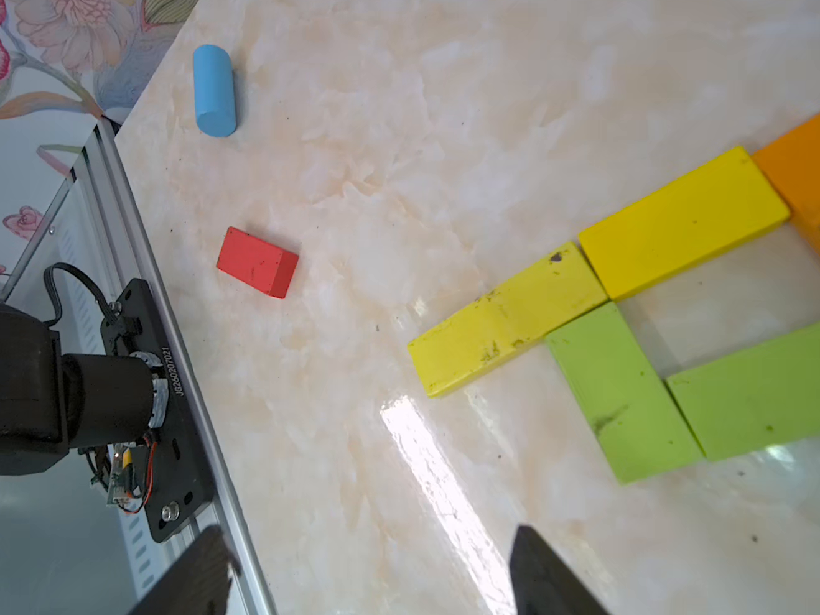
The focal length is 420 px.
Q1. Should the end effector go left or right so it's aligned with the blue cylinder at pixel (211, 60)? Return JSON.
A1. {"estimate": "left"}

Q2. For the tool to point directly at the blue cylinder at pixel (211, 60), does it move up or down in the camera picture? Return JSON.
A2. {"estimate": "up"}

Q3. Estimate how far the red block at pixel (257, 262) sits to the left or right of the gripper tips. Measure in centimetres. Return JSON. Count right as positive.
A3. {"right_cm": -8.1}

